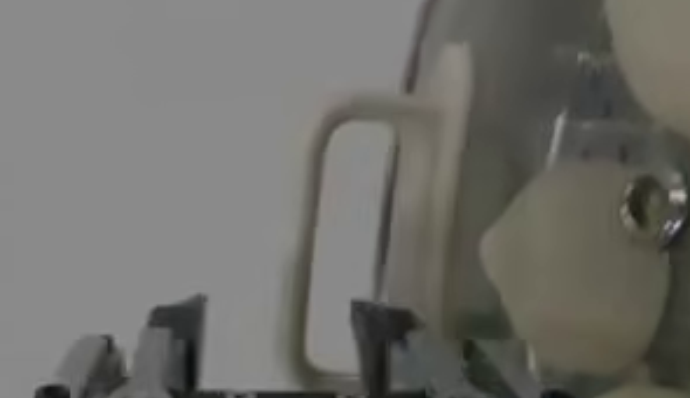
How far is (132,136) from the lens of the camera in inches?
19.08

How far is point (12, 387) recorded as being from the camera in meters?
0.474

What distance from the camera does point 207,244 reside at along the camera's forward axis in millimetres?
497

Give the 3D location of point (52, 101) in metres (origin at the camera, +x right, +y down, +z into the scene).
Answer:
(-0.188, -0.062, 0.473)

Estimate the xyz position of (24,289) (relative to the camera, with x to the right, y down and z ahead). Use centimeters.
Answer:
(-20.4, 5.8, 47.3)

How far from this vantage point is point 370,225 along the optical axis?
0.521 metres

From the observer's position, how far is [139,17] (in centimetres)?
48.3

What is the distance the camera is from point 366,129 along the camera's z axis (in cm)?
51.9

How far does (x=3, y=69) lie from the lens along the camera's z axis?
1.529 ft

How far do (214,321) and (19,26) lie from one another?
0.228 metres

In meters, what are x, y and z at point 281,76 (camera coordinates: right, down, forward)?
(-0.043, -0.081, 0.505)

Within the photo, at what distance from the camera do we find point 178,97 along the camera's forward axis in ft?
1.608

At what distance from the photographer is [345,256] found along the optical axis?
1.705 feet
